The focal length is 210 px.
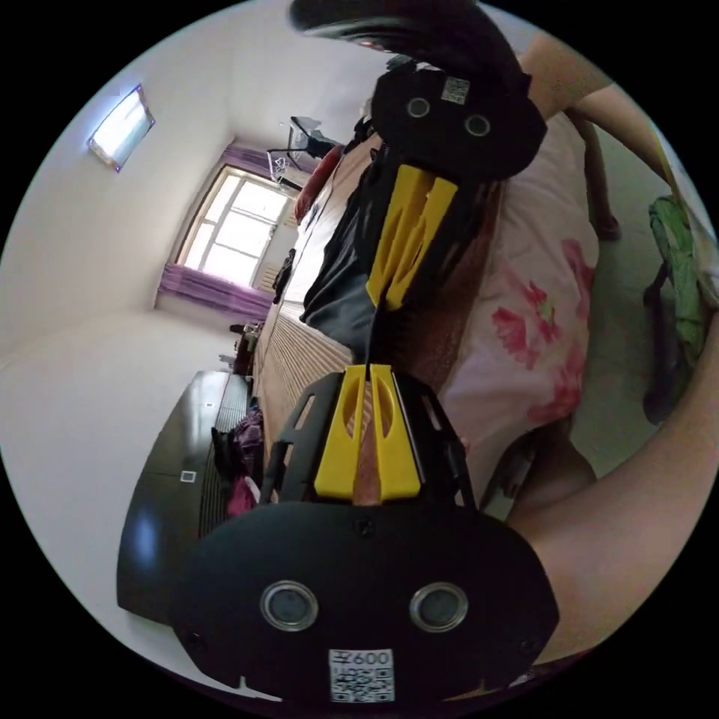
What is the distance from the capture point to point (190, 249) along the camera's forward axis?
4.008 meters

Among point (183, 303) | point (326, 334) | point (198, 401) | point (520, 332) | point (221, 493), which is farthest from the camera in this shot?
point (183, 303)

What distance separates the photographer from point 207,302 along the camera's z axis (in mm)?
4330

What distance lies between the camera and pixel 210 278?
13.748 feet

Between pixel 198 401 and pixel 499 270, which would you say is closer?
pixel 499 270

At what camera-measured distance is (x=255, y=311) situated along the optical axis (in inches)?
188.42

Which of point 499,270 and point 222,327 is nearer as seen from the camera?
point 499,270

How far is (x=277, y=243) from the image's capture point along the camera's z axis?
4757 millimetres

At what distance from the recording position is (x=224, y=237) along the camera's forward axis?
14.127ft

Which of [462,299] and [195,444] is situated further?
[195,444]

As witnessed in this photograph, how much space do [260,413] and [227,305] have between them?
15.435ft

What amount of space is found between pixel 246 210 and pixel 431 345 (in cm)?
665.5

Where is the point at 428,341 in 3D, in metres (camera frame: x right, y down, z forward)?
(0.089, -0.035, 0.287)

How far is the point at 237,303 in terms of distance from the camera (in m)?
4.591

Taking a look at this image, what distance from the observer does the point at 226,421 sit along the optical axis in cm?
189.5

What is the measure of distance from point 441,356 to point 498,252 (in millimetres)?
162

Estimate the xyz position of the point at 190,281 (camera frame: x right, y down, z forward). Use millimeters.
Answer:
(-4407, -2149, 4010)

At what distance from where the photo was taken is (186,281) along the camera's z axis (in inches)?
155.65

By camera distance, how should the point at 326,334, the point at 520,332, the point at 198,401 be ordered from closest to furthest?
the point at 520,332, the point at 326,334, the point at 198,401

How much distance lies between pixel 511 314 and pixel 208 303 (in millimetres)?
6048

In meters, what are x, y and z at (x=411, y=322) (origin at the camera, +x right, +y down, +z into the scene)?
(0.074, -0.070, 0.322)

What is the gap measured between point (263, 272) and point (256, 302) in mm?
865

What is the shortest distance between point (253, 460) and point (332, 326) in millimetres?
958
